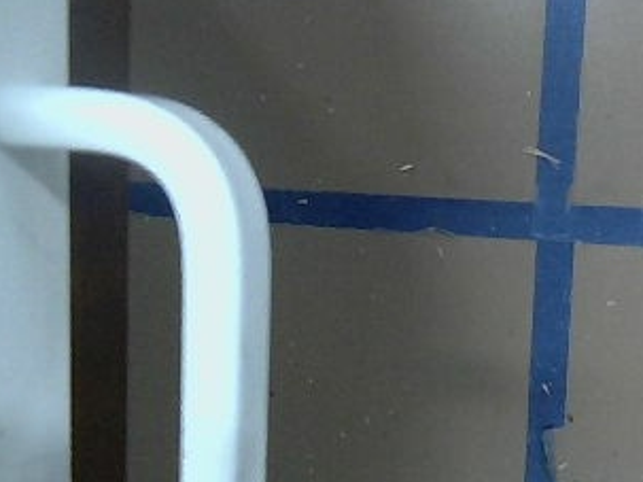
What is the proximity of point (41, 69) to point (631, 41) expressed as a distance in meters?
0.154

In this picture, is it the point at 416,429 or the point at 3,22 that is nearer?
the point at 3,22

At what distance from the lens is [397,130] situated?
10.36 inches

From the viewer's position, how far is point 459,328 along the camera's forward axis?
26.2 centimetres

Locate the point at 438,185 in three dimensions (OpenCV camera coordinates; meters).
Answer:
(0.031, -0.015, 0.261)

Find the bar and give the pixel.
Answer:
[226, 406]

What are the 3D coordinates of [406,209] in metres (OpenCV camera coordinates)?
(0.023, -0.009, 0.264)

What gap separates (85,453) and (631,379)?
14.1 cm

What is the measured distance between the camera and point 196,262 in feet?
0.421

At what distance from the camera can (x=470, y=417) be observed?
26.3cm

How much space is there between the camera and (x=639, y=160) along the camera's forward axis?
0.242 meters

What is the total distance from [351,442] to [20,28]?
0.168 m

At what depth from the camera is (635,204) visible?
243 mm

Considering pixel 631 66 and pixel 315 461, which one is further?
pixel 315 461

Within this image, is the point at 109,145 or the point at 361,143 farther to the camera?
the point at 361,143

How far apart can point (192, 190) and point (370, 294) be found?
14.6cm

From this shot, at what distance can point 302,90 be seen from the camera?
0.271 meters

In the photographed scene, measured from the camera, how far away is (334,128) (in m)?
0.269
